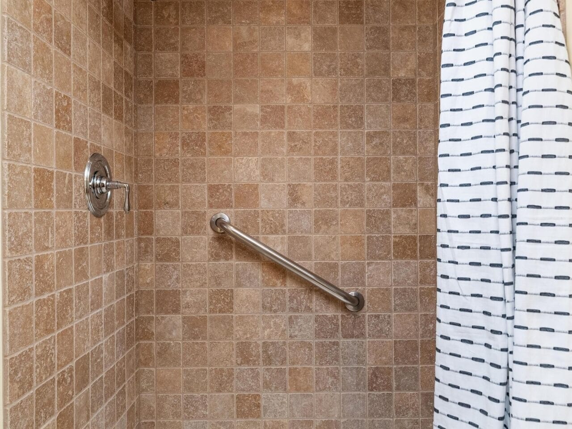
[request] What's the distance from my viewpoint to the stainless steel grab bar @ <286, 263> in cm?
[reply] About 191 cm.
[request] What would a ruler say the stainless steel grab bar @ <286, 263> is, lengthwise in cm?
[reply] around 69 cm
